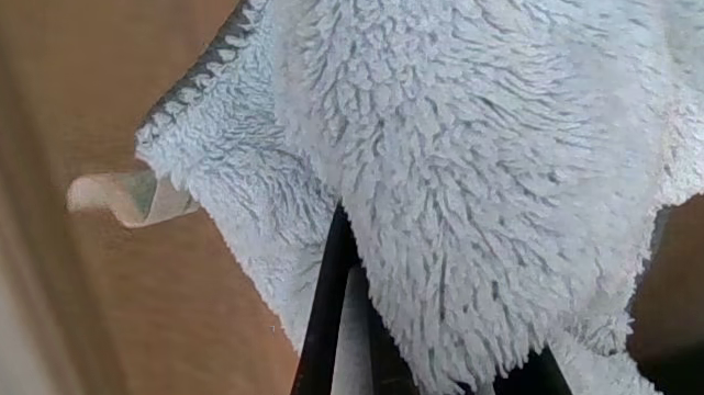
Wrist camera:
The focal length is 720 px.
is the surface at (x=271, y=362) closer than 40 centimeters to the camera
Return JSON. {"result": false}
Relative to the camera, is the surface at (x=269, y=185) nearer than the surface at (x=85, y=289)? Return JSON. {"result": true}
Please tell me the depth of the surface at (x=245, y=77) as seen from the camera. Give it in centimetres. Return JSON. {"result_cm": 15.0}
